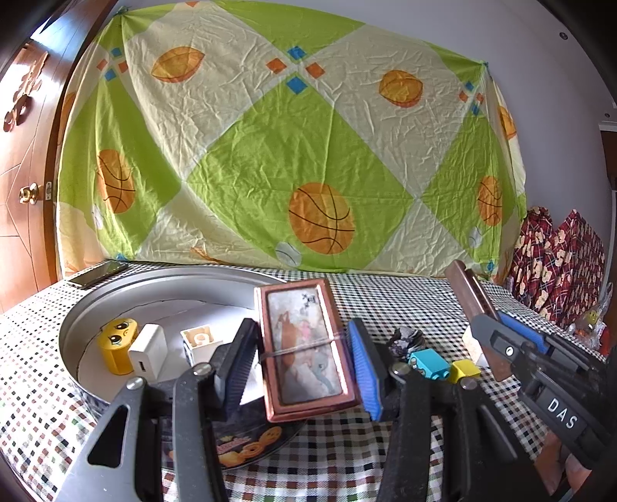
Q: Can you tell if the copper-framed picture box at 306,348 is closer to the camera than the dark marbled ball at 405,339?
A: Yes
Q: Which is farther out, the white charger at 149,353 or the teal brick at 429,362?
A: The teal brick
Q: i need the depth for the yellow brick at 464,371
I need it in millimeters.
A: Roughly 188 mm
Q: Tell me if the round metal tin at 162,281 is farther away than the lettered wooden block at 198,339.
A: Yes
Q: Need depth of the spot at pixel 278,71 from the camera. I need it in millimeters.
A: Roughly 397 mm
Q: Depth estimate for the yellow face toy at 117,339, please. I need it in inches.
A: Roughly 6.5 in
